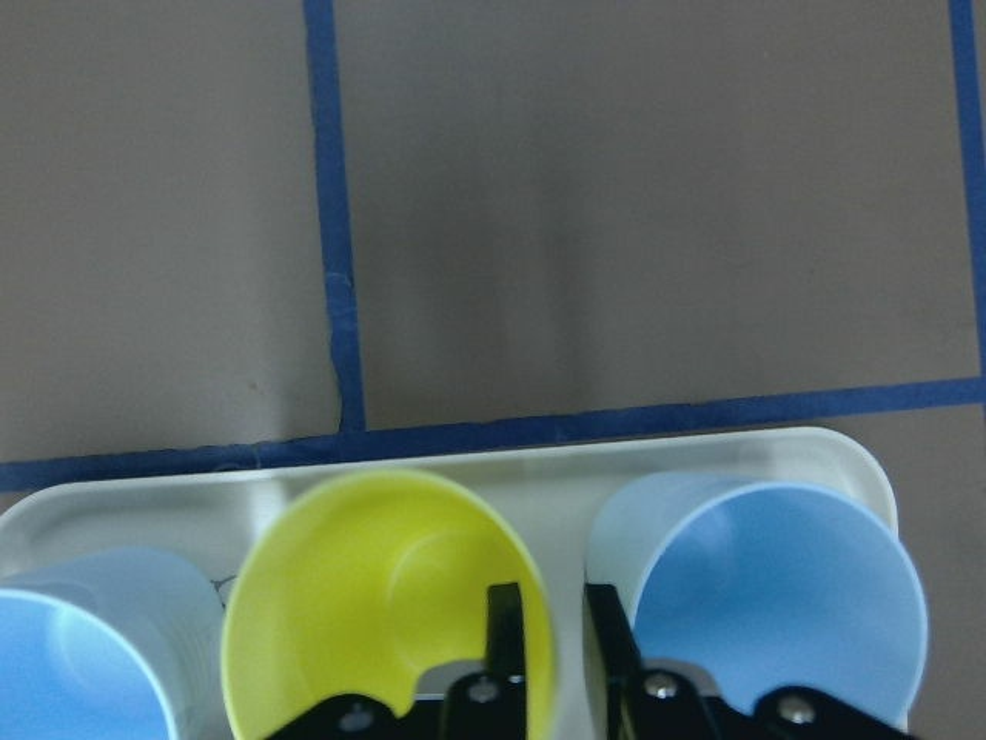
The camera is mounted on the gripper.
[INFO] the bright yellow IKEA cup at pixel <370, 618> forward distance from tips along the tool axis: 5 cm
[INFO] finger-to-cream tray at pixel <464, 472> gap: 9 cm
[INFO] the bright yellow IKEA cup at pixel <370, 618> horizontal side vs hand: left
